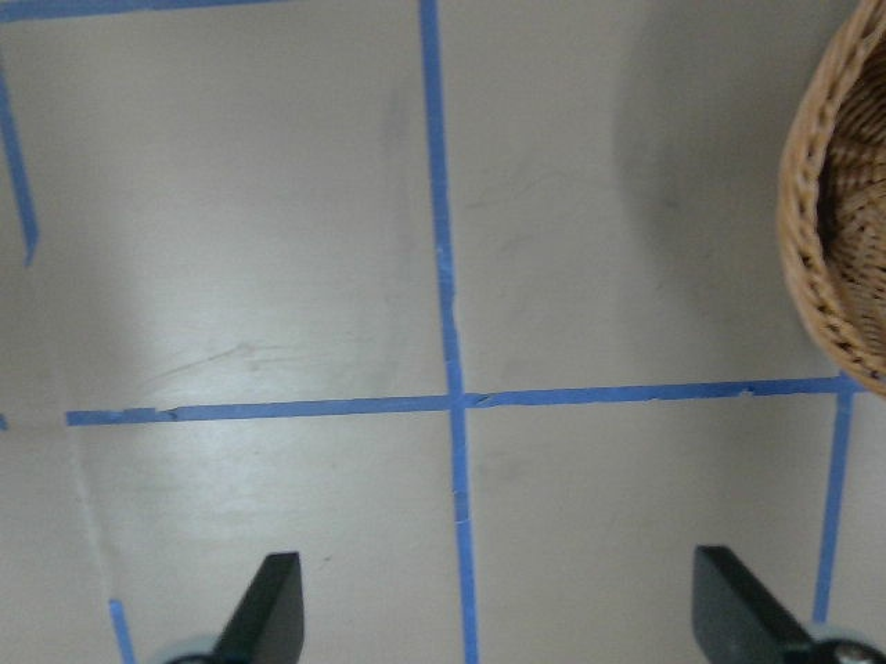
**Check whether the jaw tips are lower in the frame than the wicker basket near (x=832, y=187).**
Yes.

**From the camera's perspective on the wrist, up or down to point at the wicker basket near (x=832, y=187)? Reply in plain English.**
To be aimed dead at the wicker basket near (x=832, y=187), I should move in my camera view up.

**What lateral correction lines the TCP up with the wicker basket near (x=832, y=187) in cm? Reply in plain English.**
Laterally, the wicker basket near (x=832, y=187) lies away from the gripper tips by 19.6 cm to the right.

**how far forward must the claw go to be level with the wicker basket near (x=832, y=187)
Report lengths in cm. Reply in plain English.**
The wicker basket near (x=832, y=187) lies ahead of the gripper tips, along the gripper axis, by 20.0 cm.

